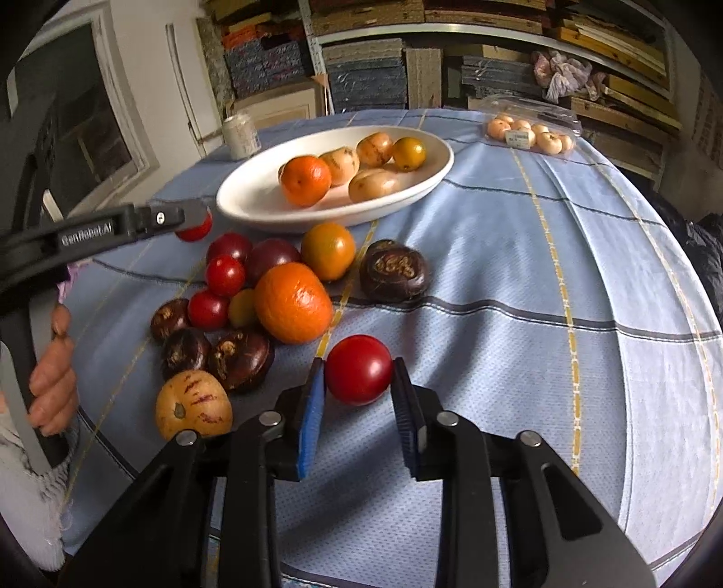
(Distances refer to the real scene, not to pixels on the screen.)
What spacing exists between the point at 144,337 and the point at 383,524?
0.745ft

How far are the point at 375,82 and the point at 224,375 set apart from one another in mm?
1429

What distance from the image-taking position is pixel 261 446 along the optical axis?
0.206 ft

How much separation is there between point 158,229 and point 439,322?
176mm

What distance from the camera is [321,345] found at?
0.160 meters

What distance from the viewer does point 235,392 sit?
137mm

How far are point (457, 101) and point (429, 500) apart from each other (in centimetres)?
149.5

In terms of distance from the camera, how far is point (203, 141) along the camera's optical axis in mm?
1233

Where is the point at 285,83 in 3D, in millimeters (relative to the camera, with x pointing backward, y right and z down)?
(-1153, -395, -1177)

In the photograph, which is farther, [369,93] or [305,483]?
[369,93]

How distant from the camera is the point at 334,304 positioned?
0.180 m

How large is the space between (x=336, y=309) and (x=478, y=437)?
0.126 m

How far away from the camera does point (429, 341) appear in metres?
0.149

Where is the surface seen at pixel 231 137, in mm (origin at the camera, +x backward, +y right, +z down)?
(-424, -239, -303)

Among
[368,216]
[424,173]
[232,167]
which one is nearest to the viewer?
[368,216]

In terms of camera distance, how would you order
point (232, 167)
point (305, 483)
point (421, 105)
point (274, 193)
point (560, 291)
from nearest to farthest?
1. point (305, 483)
2. point (560, 291)
3. point (274, 193)
4. point (232, 167)
5. point (421, 105)

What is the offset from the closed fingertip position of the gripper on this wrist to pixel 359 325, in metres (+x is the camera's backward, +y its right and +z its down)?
(-0.036, 0.001, -0.020)

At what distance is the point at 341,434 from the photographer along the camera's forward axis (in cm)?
12.2

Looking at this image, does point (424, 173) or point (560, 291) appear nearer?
point (560, 291)

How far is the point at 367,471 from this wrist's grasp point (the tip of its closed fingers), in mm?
47

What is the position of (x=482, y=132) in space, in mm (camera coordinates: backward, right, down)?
(-384, 218, -288)

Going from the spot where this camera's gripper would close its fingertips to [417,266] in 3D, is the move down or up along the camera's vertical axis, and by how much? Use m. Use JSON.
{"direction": "up", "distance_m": 0.056}

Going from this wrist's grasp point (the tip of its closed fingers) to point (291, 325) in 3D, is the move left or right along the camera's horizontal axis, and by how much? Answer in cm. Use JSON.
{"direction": "left", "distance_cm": 3.5}

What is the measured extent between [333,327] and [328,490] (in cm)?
9.4

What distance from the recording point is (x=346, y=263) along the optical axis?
0.180 metres

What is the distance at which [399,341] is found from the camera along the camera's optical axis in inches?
6.03
